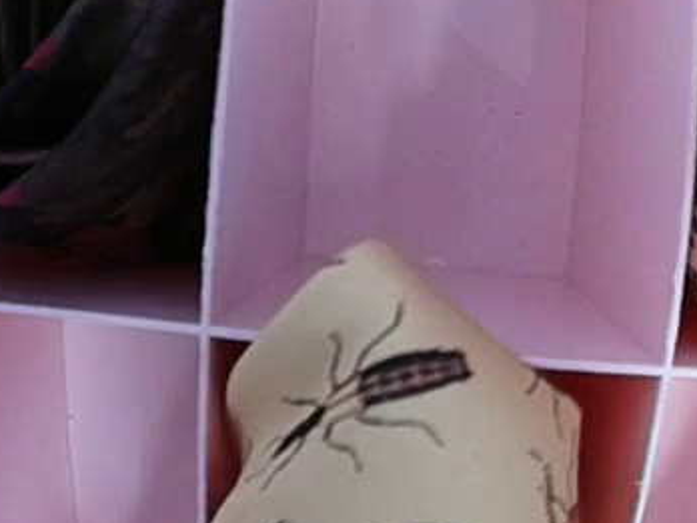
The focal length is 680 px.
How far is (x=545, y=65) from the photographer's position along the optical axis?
0.135m

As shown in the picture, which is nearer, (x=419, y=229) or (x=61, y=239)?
(x=61, y=239)

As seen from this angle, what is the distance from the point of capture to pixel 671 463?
14.4 cm

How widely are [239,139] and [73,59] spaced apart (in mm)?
24

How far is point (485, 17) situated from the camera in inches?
5.34

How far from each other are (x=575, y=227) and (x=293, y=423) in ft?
0.280

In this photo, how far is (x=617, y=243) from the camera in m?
0.103

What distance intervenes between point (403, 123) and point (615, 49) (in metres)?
0.047

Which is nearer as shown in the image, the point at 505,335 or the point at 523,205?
the point at 505,335

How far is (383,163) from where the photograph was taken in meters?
0.142

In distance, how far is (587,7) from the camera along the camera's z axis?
0.132 meters

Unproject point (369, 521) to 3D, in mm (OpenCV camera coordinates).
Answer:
(2, 26, 65)

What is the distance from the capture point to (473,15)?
136mm

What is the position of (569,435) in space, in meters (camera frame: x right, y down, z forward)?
(0.026, 0.020, 0.075)

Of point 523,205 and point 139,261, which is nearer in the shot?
point 139,261

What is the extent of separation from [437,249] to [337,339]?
0.073m

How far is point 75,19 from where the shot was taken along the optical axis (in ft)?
0.263

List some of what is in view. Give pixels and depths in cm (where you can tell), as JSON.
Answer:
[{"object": "pink divided tray", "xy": [415, 47], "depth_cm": 13.8}, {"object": "rolled dark tie", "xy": [37, 27]}]
